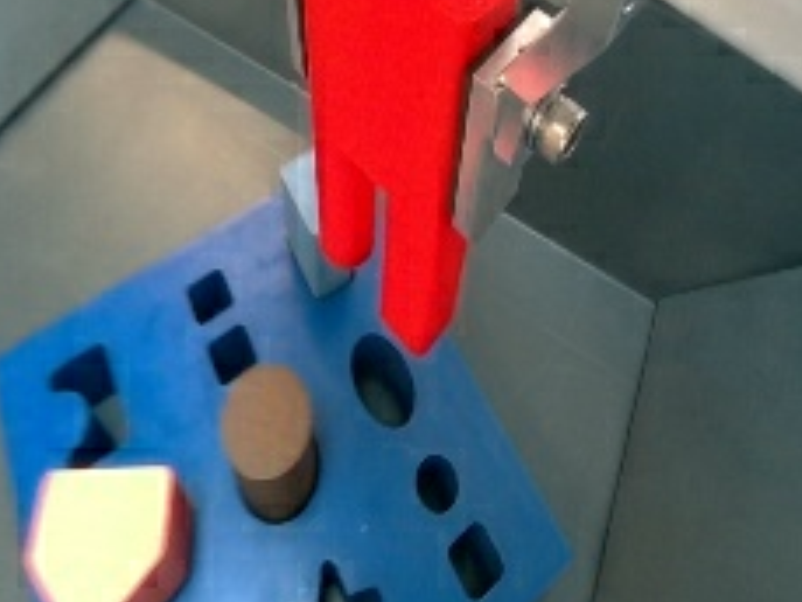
Looking at this image, is the brown cylinder too wide for a gripper whose fingers open to 9 centimeters? True or false?
=> false
Depth relative to the camera, the brown cylinder vs the red block located at (401, 1): closer or farther?
=> farther
For the red block located at (401, 1) to end up at the brown cylinder, does it shift right or left?
=> left
